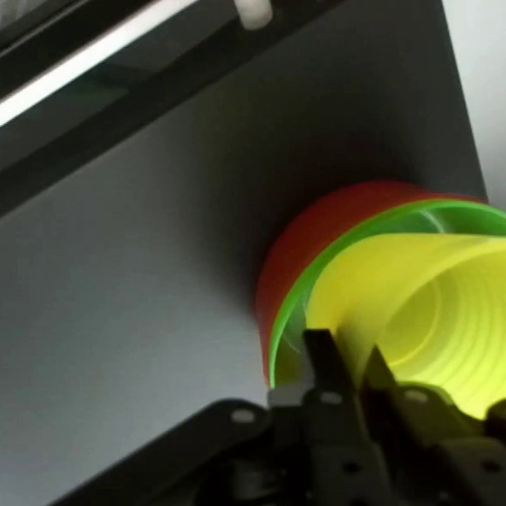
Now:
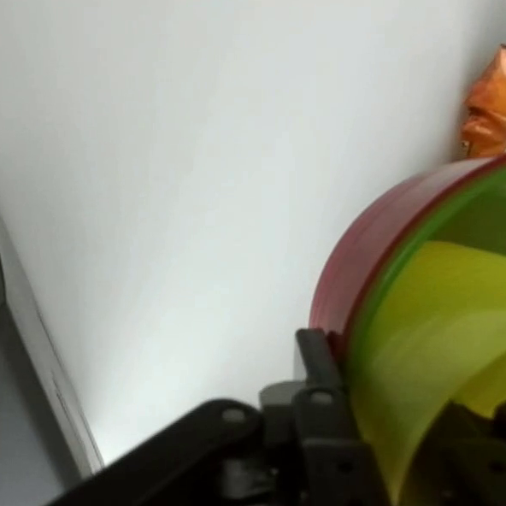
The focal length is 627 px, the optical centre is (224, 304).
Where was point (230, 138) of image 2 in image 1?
out of view
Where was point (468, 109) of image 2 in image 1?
out of view
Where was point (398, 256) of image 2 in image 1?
moved
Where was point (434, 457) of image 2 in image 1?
on the gripper
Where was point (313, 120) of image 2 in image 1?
out of view
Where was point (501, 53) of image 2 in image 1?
out of view
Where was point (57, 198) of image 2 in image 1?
out of view
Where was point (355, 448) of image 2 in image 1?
on the gripper
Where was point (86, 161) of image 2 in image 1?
out of view
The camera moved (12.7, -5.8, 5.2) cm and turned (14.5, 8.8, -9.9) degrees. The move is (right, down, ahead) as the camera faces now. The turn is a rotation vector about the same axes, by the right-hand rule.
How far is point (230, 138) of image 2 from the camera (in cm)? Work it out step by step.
In image 1: out of view, so can't triangulate
Estimated depth ≈ 43.3 cm
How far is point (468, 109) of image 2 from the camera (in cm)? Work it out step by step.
In image 1: out of view, so can't triangulate
Estimated depth ≈ 48.5 cm
